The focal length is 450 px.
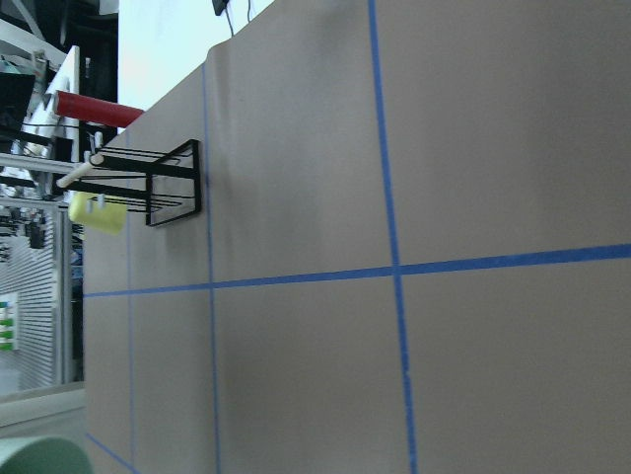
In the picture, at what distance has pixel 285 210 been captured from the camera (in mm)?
626

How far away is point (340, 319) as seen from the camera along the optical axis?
21.49 inches

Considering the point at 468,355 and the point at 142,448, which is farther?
the point at 142,448

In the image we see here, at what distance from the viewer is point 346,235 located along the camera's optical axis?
1.775 ft

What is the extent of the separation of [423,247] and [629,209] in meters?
0.181

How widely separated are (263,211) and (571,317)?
42.3cm

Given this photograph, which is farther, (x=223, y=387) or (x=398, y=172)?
(x=223, y=387)

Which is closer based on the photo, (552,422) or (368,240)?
(552,422)

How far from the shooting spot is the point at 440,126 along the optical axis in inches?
17.90

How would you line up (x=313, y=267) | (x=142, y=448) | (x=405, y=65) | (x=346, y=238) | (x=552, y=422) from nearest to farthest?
(x=552, y=422) < (x=405, y=65) < (x=346, y=238) < (x=313, y=267) < (x=142, y=448)

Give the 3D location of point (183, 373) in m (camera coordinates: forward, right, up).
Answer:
(0.828, -0.240, -0.252)

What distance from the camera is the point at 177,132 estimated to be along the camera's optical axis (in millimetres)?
867

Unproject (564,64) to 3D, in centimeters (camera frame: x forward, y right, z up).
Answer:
(37.5, 20.6, 14.1)

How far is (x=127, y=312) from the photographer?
1.002 m

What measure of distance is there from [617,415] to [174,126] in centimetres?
81.4

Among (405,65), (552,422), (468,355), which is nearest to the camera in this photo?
(552,422)

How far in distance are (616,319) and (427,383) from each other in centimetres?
18.5

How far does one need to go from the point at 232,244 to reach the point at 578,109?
0.510m

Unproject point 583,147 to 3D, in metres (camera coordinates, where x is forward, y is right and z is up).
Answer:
(0.362, 0.213, 0.070)

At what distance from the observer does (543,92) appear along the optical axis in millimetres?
385

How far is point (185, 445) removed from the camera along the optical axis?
819 millimetres

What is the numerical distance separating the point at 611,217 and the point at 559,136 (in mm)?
79

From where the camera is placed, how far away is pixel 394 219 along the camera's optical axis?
49.0cm
